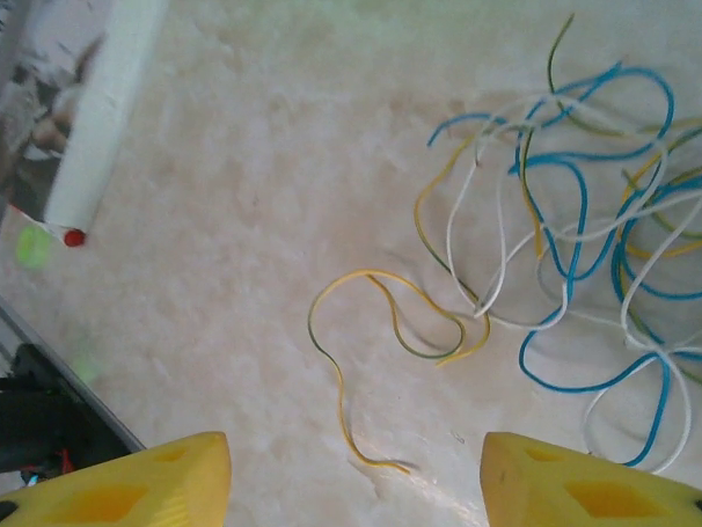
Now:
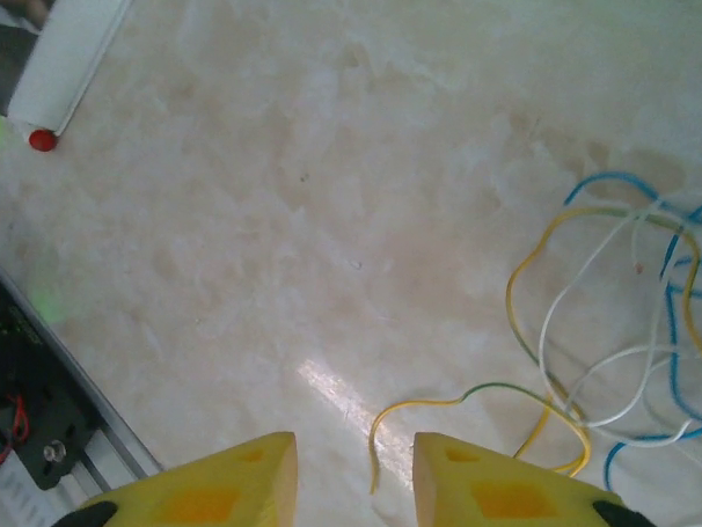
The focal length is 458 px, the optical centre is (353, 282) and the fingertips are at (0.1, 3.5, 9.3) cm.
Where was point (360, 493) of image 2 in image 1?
[336, 451]
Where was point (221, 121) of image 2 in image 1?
[194, 181]
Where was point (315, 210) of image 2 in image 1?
[266, 223]
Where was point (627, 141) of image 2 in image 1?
[474, 92]
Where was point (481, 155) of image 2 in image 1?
[375, 139]
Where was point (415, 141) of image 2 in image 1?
[328, 146]
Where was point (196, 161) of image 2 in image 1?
[180, 217]
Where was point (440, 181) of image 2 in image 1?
[351, 168]
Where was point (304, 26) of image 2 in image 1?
[240, 95]
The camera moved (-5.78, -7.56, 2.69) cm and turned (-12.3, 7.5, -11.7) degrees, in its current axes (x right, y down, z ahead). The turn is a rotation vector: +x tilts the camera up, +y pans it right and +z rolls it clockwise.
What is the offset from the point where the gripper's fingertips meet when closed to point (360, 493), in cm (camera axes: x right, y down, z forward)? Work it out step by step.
In image 1: (336, 451)
Lens distortion: small
Without the rotation = (336, 451) rotated by (12.3, -7.5, 11.7) degrees = (255, 336)
Shift in y = 336 - 493 = -157 px
Pixels from centre = 336 - 282 = 54 px
Depth = (focal length · move down - pixels from centre · move ahead) / shift = (458 · (-7.56) - 54 · 2.69) / (-157) = (-3462.48 - 145.26) / (-157) = -3607.74 / (-157) = 23.0 cm
Right of the camera ≈ 0.4 cm
Down from the camera ≈ 10.7 cm
From the fingertips = (right, down, depth) - fingertips = (0.4, 10.7, 23.0) - (0.1, 3.5, 9.3) = (0.3, 7.2, 13.7) cm
Between the fingers? no
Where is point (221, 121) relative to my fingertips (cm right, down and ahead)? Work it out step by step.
In image 1: (194, 181)
Lens distortion: small
Without the rotation = (194, 181) rotated by (12.3, -7.5, 11.7) degrees = (145, 20)
Shift in y = 20 - 121 = -101 px
Pixels from centre = 20 - 282 = -262 px
Depth = (focal length · move down - pixels from centre · move ahead) / shift = (458 · (-7.56) - (-262) · 2.69) / (-101) = (-3462.48 - (-704.78)) / (-101) = -2757.7 / (-101) = 27.3 cm
Right of the camera = (x - centre x) · depth / focal length = (221 - 353) · 27.3 / 458 = -7.9 cm
Down from the camera = (y - centre y) · depth / focal length = (121 - 282) · 27.3 / 458 = -9.6 cm
From the fingertips = (right, down, depth) - fingertips = (-7.9, -9.6, 27.3) - (0.1, 3.5, 9.3) = (-8.0, -13.1, 18.0) cm
Between the fingers? no
